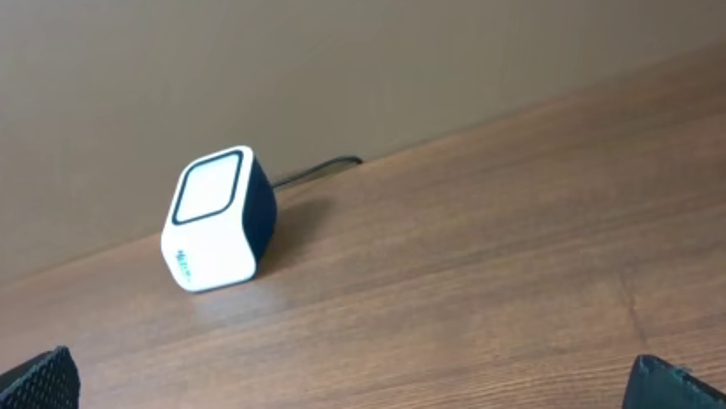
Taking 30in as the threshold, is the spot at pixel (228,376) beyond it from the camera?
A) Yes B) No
B) No

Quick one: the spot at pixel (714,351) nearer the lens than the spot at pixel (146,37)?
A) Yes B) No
A) Yes

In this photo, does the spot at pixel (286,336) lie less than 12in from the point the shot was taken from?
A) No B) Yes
A) No

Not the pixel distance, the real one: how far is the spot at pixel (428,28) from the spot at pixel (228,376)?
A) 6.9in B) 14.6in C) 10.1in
B) 14.6in

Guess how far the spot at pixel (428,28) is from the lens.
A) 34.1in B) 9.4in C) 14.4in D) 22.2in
D) 22.2in

